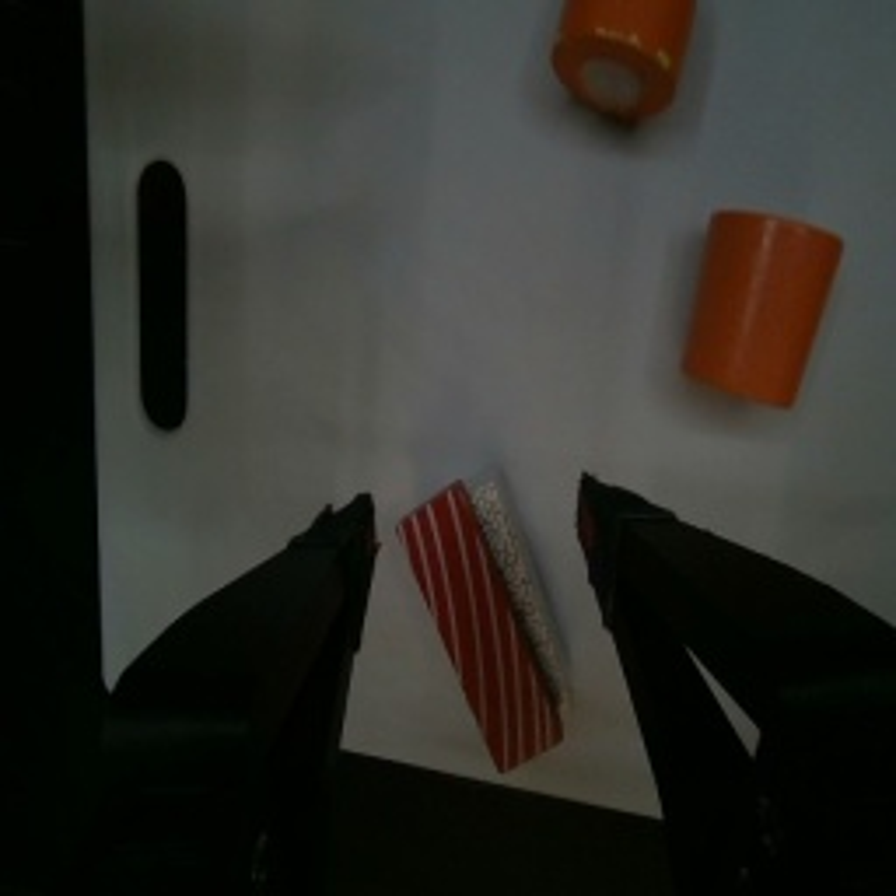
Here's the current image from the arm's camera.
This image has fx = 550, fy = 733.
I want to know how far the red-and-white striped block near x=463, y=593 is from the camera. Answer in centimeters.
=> 19.7 centimeters
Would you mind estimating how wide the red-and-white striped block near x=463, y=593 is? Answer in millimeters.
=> 27 millimeters
